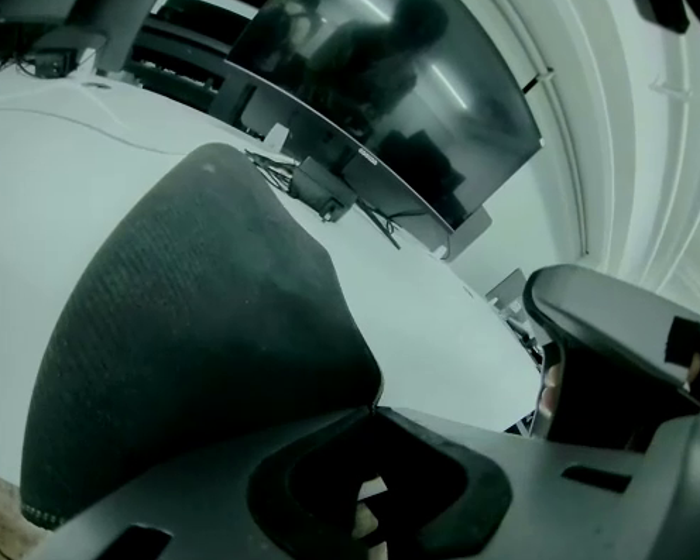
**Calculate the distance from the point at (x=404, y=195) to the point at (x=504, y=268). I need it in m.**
1.190 metres or so.

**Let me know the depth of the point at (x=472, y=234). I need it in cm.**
Roughly 69.5 centimetres.

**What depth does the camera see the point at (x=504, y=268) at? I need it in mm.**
Its depth is about 1291 millimetres.

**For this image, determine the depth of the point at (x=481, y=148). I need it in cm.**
I'd say 38.7 centimetres.

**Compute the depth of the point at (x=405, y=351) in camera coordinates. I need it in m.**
Roughly 0.186 metres.

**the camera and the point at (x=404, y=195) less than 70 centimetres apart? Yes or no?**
yes

